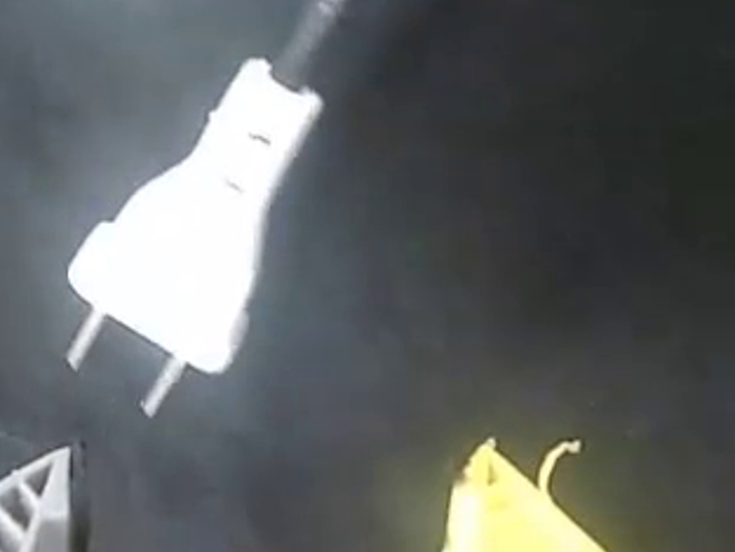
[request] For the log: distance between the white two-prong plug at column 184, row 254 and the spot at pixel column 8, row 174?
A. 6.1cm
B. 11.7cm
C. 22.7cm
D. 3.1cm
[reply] D
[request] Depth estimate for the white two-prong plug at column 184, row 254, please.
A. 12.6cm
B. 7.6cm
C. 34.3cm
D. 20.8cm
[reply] A
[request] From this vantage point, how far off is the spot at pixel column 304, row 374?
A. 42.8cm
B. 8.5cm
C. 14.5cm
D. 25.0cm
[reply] C
